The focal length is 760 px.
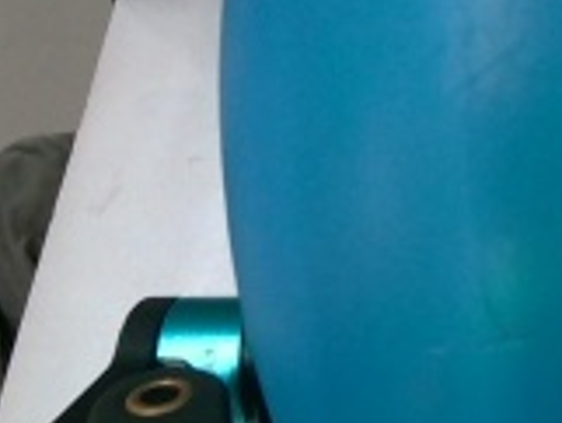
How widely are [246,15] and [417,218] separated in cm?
1.8

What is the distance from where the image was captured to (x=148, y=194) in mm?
377

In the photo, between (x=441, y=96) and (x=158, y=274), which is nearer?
(x=441, y=96)

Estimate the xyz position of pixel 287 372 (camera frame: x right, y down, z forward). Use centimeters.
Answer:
(0.1, 1.1, 5.3)

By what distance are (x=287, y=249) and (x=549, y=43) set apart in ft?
0.07

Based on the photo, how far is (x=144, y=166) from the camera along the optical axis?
385mm

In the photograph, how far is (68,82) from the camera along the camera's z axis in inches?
53.38

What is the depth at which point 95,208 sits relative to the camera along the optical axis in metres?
0.38

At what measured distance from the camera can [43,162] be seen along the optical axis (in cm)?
46.1

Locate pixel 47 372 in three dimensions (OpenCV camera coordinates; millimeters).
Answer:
(-95, 68, 348)

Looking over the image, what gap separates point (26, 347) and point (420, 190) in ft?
1.11

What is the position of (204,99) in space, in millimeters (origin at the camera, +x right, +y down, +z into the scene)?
(-35, -55, 394)

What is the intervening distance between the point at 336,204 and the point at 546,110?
0.01 m

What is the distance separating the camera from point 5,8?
146.5 centimetres

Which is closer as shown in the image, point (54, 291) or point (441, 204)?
point (441, 204)

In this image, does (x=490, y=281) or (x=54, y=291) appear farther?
(x=54, y=291)

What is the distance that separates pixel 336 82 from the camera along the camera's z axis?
0.04m

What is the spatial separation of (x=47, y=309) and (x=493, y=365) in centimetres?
34.0

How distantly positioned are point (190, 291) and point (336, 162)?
0.32m

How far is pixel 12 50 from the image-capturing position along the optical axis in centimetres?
141.4

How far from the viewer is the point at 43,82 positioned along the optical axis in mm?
1367
